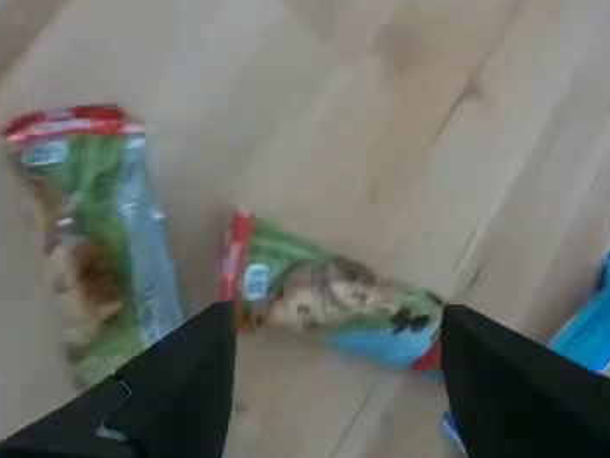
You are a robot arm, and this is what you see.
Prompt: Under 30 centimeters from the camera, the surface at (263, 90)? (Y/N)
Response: Y

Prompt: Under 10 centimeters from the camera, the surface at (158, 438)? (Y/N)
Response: Y

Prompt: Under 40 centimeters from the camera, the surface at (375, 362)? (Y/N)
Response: Y

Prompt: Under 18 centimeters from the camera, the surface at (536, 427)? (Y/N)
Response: Y

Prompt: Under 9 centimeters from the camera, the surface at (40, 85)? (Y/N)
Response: N

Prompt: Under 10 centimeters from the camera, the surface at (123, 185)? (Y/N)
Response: N

